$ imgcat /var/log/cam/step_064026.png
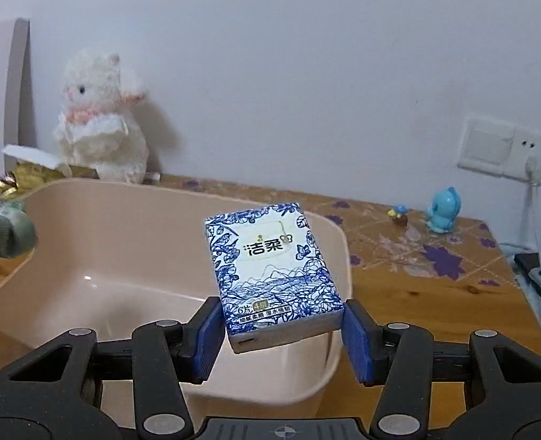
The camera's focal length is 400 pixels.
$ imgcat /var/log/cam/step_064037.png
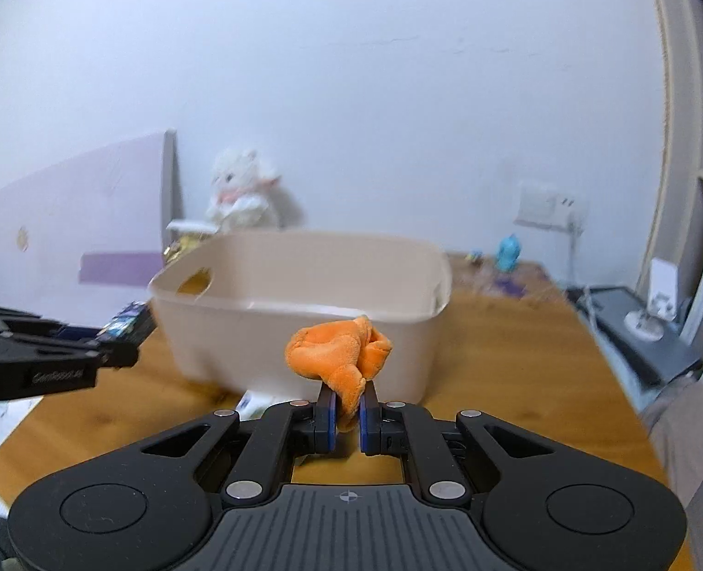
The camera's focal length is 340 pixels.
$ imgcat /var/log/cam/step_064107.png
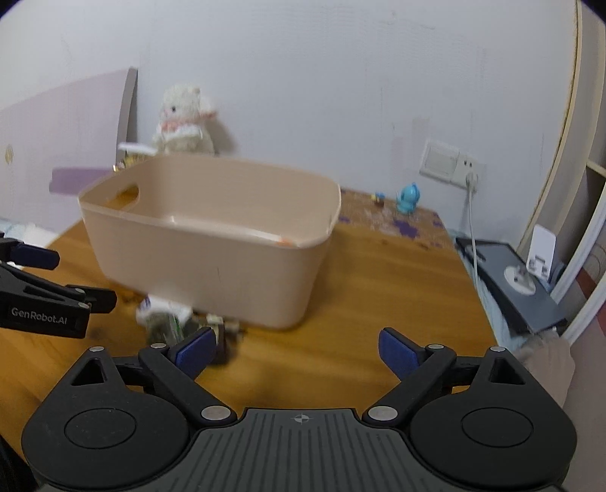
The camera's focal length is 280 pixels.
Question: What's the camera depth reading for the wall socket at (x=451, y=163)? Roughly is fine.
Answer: approximately 60cm

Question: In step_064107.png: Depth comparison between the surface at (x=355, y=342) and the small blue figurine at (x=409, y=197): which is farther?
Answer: the small blue figurine at (x=409, y=197)

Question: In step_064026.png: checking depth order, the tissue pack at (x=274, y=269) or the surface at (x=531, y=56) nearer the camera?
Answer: the tissue pack at (x=274, y=269)

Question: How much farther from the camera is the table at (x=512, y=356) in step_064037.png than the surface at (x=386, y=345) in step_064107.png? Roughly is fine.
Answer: 27cm

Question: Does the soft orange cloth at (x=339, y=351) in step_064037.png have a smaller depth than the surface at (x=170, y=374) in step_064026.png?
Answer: no

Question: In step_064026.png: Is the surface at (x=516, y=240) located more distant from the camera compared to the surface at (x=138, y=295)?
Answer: yes

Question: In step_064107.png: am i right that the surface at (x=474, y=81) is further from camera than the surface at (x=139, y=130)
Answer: no

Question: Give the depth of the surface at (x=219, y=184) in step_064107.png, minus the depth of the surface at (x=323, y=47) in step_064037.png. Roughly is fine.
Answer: -18cm

